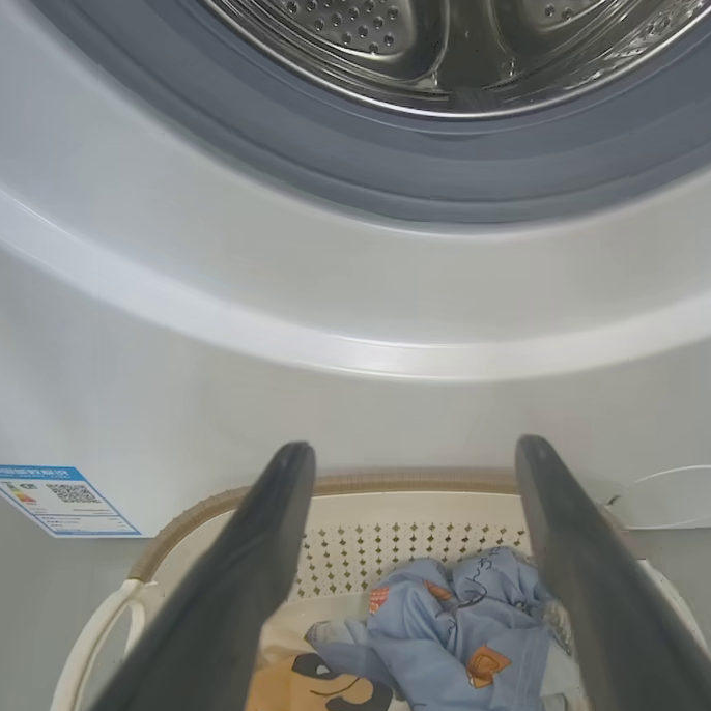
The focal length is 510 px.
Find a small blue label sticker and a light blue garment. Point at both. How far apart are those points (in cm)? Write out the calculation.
Small blue label sticker: pixel (54, 495), depth ≈ 33.3 cm
Light blue garment: pixel (423, 635), depth ≈ 31.5 cm
Difference in the image plane ≈ 25.7 cm
Depth difference = 33.3 − 31.5 = 1.8 cm
Total distance = √(difference in the image plane² + depth difference²) = √(25.7² + 1.8²) = 25.8 cm
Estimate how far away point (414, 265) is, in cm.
22.4
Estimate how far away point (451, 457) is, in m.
0.315
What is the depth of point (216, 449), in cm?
29.7
